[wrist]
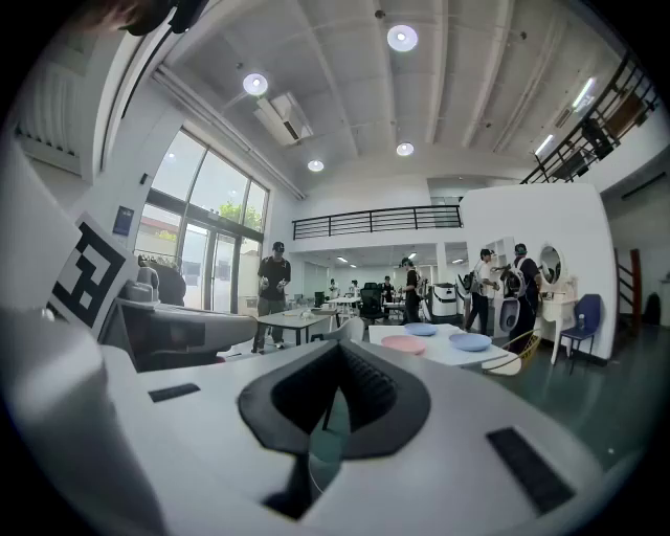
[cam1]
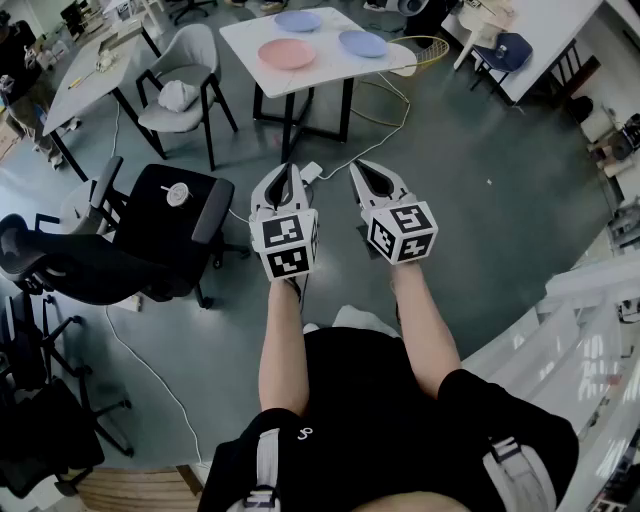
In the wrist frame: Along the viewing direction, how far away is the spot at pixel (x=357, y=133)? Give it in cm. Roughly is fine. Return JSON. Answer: {"estimate_cm": 434}
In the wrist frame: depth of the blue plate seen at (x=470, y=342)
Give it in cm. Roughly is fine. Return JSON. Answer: {"estimate_cm": 69}
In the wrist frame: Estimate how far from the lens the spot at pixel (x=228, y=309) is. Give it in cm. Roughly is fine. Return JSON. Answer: {"estimate_cm": 348}
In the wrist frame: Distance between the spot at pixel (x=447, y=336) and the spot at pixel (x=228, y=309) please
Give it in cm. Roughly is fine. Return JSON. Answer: {"estimate_cm": 448}
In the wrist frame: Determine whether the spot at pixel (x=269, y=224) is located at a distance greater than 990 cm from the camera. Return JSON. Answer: {"estimate": false}
